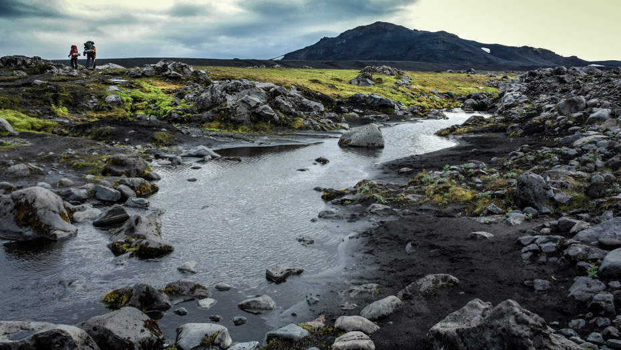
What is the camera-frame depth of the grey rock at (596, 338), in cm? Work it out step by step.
Opposite edges: (586, 337), (604, 342)
Physical size across the line of sight ≈ 25.3 cm
Size in pixels = √((604 - 586)² + (342 - 337)²) = 19 px
Focal length ≈ 370 px
Depth = focal length · physical size / size in pixels = 370 · 25.3 / 19 = 492.7 cm
